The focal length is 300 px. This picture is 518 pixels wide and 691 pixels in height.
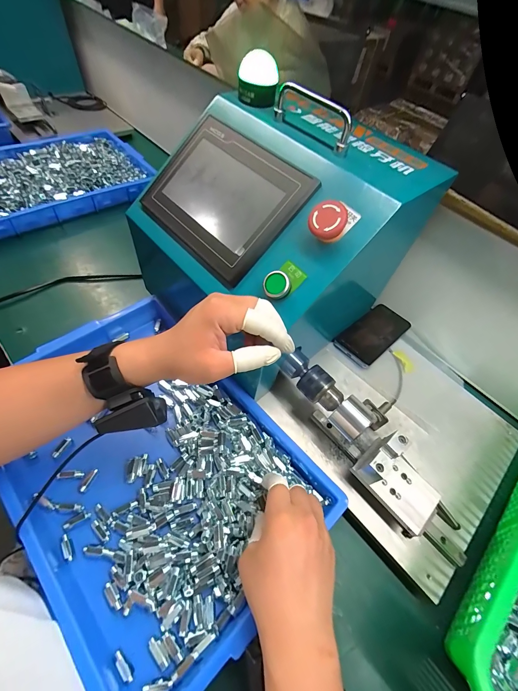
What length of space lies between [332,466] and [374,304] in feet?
1.032

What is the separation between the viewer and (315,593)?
251mm

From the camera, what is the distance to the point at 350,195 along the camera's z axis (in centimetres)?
31.3

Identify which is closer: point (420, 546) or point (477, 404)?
point (420, 546)

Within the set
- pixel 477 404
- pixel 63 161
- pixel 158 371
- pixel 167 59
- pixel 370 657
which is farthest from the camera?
pixel 167 59

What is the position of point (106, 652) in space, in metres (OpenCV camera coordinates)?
(-0.147, 0.296, 0.286)

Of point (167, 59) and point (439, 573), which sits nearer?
point (439, 573)

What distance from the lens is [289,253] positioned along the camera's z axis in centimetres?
32.8

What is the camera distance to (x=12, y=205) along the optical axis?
2.012 feet

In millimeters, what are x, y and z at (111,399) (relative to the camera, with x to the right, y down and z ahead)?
(-152, 56, 306)

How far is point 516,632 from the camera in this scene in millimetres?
302

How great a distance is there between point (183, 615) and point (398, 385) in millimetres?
405

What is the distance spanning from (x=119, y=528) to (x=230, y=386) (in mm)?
214

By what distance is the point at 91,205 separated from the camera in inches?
26.13

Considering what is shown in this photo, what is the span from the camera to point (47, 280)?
53.6 centimetres

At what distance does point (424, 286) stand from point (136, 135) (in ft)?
3.125

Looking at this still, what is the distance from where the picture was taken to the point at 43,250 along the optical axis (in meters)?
0.607

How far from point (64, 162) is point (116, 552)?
32.43 inches

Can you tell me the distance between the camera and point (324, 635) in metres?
0.237

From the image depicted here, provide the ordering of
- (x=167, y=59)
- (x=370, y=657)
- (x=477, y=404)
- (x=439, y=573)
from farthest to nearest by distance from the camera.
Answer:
1. (x=167, y=59)
2. (x=477, y=404)
3. (x=439, y=573)
4. (x=370, y=657)

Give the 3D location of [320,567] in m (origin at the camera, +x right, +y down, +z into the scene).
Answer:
(0.055, 0.198, 0.264)

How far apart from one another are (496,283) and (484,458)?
275mm

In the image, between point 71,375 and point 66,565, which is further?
point 66,565
